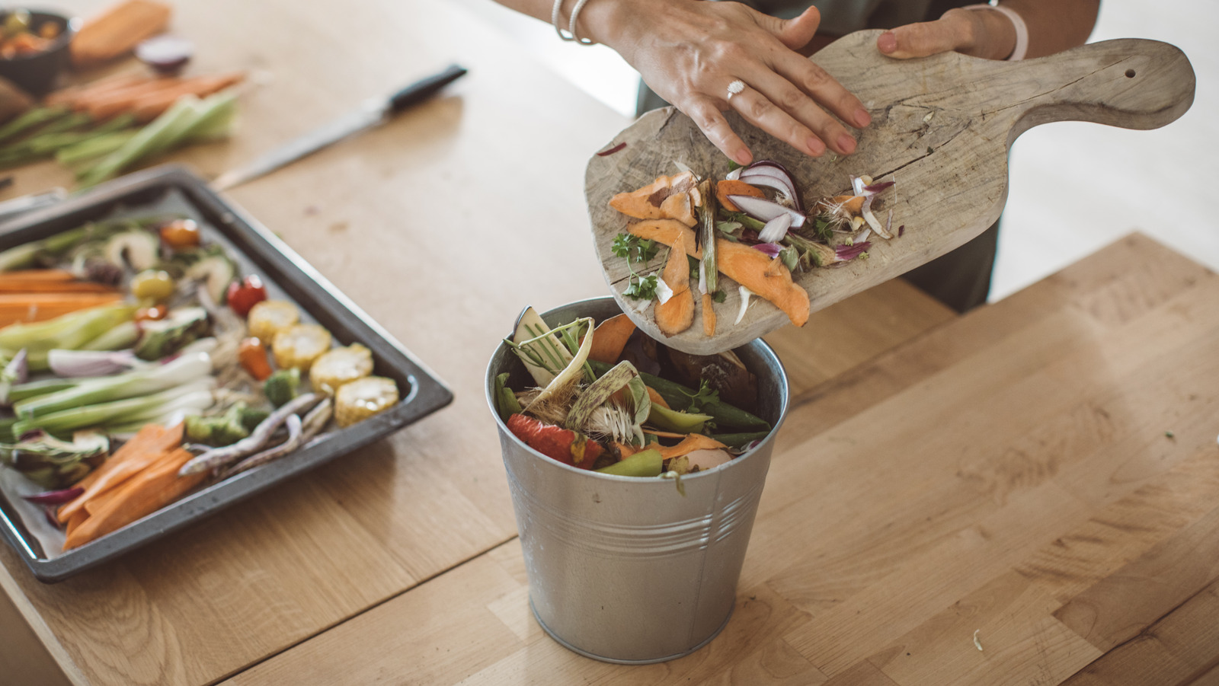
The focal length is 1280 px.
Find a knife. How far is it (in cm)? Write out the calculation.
Pixel: (340, 128)
Edge pixels: (211, 186), (465, 70)
Size in the image = sqrt((465 - 211)**2 + (186 - 70)**2) = 279 px
Actual size ~ 27.4 cm
Depth = focal length * actual size / size in the image = 1280 * 27.4 / 279 = 125.7 cm
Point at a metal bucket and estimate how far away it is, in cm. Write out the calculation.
Pixel: (633, 531)
Edge pixels: (611, 298), (615, 659)
Size in the image = sqrt((615 - 611)**2 + (659 - 298)**2) = 361 px
Actual size ~ 19.7 cm
Depth = focal length * actual size / size in the image = 1280 * 19.7 / 361 = 69.9 cm
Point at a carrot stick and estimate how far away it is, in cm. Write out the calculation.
Pixel: (138, 497)
Edge pixels: (64, 547), (193, 457)
Size in the image = sqrt((193 - 64)**2 + (547 - 457)**2) = 157 px
Actual size ~ 10.1 cm
Depth = focal length * actual size / size in the image = 1280 * 10.1 / 157 = 82.3 cm
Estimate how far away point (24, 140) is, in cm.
127.0
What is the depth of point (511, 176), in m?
1.199
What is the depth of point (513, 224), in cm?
113.2
